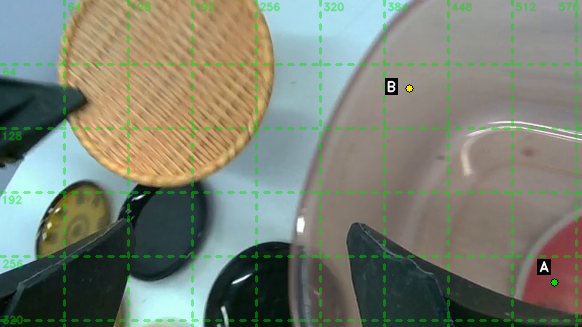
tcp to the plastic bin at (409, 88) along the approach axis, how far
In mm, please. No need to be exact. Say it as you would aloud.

One hundred seventy-three millimetres

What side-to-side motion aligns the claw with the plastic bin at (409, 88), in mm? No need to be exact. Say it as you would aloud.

Right by one hundred twenty-four millimetres

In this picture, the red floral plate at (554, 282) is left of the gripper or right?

Right

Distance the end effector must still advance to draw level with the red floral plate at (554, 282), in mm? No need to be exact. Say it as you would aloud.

Forty-three millimetres

